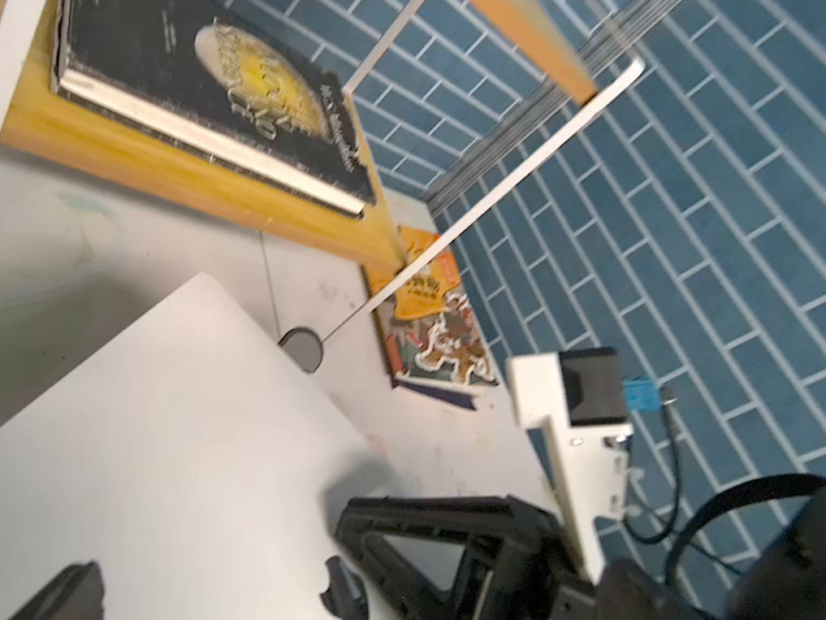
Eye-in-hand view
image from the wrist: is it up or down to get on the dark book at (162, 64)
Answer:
up
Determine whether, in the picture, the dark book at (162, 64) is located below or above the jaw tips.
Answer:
above
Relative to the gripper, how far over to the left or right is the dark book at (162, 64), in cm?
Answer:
left by 10.7
